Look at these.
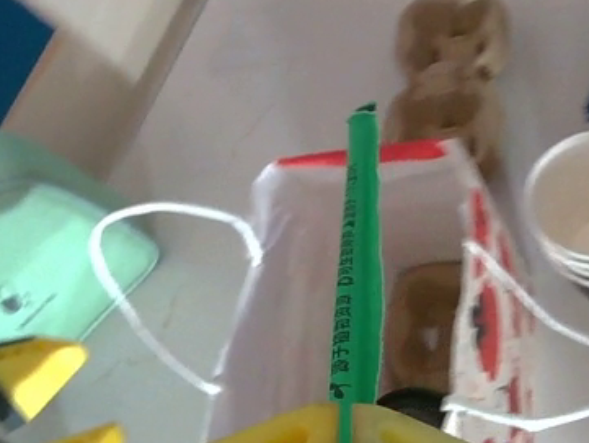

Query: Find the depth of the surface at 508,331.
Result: Around 0.385 metres
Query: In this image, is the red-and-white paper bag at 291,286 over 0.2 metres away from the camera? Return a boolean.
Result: True
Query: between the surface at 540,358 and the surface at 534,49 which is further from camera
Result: The surface at 534,49
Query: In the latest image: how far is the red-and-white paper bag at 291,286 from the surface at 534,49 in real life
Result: Around 0.392 metres
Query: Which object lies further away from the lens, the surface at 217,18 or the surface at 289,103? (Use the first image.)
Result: The surface at 217,18
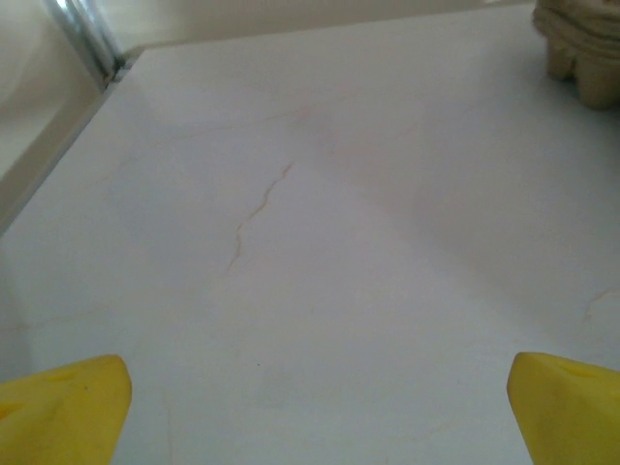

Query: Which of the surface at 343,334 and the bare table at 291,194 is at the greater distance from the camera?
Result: The bare table at 291,194
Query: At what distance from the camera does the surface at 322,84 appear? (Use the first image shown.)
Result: Around 0.754 metres
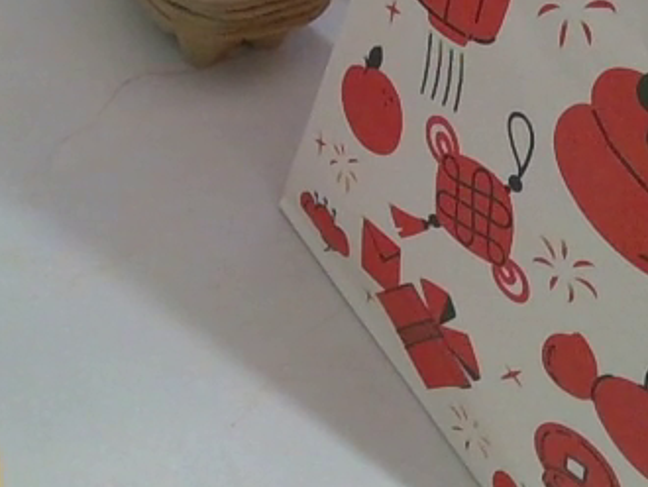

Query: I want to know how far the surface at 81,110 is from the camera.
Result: Around 0.388 metres
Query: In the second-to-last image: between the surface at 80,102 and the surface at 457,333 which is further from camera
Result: The surface at 80,102
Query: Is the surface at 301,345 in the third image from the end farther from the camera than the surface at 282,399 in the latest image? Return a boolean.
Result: True
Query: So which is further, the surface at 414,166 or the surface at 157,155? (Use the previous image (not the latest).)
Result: The surface at 157,155
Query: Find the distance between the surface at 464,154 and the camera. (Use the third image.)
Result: Around 0.243 metres
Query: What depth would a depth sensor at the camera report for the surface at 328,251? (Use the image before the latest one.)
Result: Around 0.218 metres
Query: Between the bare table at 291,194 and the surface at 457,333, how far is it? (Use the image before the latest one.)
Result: Around 0.133 metres
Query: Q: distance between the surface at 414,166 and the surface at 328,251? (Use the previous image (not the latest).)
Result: Around 0.087 metres
